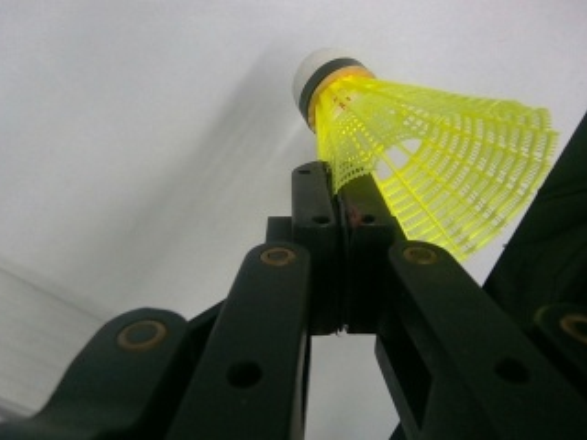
Of the two, the spot at x=2, y=338 and the spot at x=554, y=189, which is closest to the camera? Answer: the spot at x=2, y=338
Please tell me the depth of the spot at x=356, y=37 as seen from the camera. (in inches) Roughly is fine. Answer: 7 inches
please estimate depth for the spot at x=99, y=307
(in inches) Roughly is fine. Answer: 6 inches
Could you estimate how far the spot at x=116, y=193 is from the camera? (in inches) Roughly is fine. Answer: 6 inches
How far away does the spot at x=250, y=70 sit from the point where this was shot? (in inches) Roughly is fine. Answer: 7 inches
The spot at x=250, y=70 is how far from the spot at x=2, y=338? (in inches) Roughly is fine. Answer: 6 inches
Kindly provide the distance between the spot at x=356, y=37 and the spot at x=554, y=189. (in inches) Roughly is fine. Answer: 7 inches
